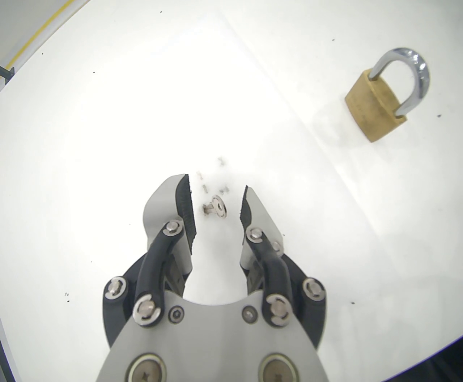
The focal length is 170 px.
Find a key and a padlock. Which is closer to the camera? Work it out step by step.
Key: at (217, 207), depth ~ 15.3 cm
Padlock: at (376, 106), depth ~ 11.1 cm
Depths: 11.1 < 15.3
Closer to the camera: padlock
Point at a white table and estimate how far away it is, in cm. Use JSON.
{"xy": [107, 127], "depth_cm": 20.3}
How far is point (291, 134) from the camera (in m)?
0.153
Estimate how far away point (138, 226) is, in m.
0.175
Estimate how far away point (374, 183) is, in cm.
13.3
